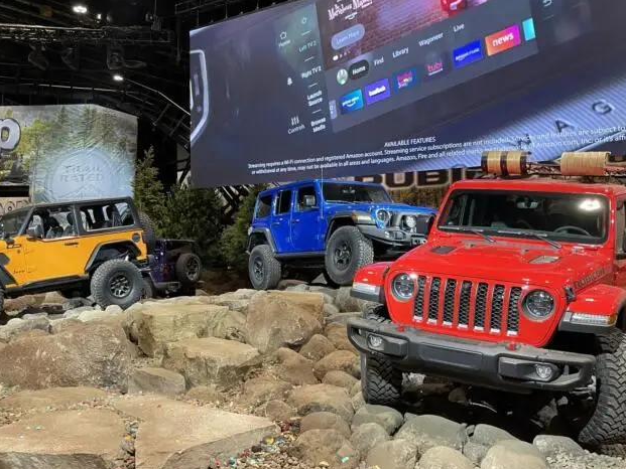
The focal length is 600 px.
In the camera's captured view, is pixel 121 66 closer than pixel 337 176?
No

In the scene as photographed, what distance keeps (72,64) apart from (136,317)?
788cm

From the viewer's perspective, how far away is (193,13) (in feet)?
36.6

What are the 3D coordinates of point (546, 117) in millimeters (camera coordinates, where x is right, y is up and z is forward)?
(2828, 1425, 7378)

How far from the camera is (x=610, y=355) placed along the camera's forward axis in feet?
11.3

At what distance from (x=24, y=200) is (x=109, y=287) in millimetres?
8147

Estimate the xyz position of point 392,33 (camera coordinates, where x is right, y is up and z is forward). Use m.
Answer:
(1.12, 2.85, 8.51)

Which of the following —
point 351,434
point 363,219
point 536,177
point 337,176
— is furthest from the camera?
point 337,176

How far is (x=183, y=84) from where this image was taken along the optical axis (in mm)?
17233

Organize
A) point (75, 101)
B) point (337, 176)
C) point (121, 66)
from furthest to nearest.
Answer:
point (75, 101)
point (121, 66)
point (337, 176)

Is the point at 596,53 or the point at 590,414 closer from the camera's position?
the point at 590,414

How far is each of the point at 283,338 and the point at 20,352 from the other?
2.26 m

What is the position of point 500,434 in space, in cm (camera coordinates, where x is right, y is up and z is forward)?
(109, -117, 358)

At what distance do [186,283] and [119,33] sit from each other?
5.01 m

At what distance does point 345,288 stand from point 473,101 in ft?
9.88

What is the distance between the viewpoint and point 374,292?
13.0 feet

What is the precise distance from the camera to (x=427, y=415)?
386 cm

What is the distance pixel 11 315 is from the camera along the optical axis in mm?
8556

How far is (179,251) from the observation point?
1056 centimetres

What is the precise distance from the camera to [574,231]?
417cm

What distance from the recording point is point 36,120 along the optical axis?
46.4ft

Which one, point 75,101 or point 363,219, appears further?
point 75,101

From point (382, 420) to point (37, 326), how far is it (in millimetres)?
4415
